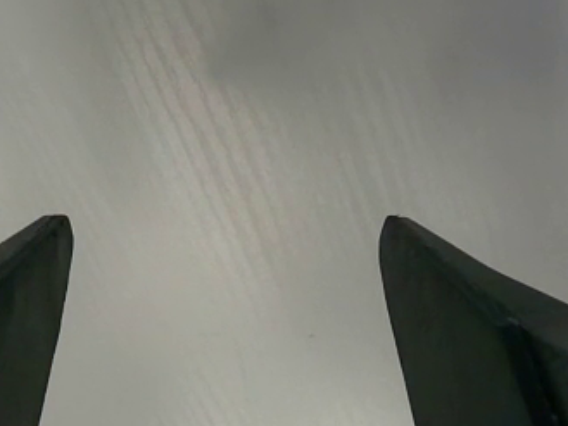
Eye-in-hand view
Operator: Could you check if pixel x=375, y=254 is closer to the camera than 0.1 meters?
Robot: no
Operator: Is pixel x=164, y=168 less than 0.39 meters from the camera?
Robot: yes
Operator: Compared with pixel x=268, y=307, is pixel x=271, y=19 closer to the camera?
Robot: yes
